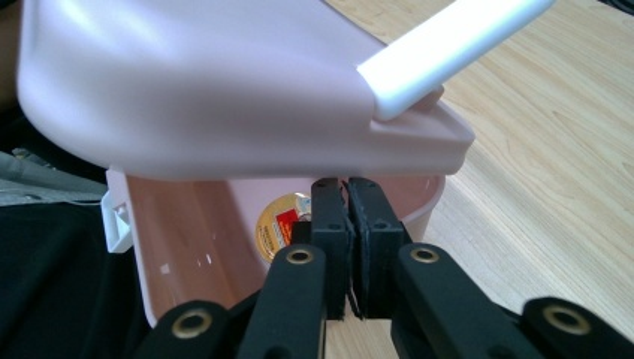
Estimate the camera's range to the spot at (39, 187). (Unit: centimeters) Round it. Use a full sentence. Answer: The camera sees the spot at (39, 187) at a depth of 32 cm.
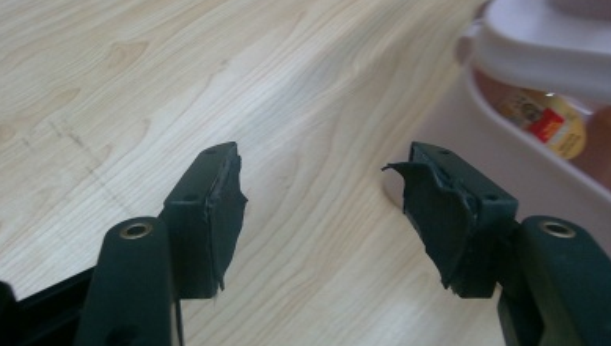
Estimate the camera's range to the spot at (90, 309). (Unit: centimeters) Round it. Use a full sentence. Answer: The camera sees the spot at (90, 309) at a depth of 5 cm.
